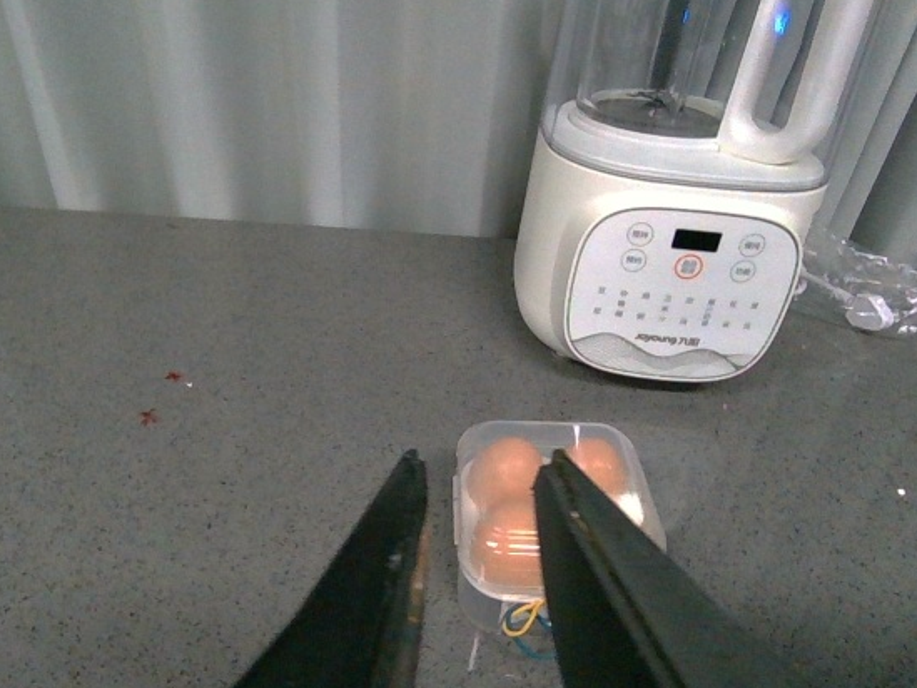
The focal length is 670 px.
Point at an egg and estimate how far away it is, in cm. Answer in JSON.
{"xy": [505, 470], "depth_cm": 34.8}
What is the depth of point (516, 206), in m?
0.703
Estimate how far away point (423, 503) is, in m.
0.091
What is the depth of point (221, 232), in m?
0.733
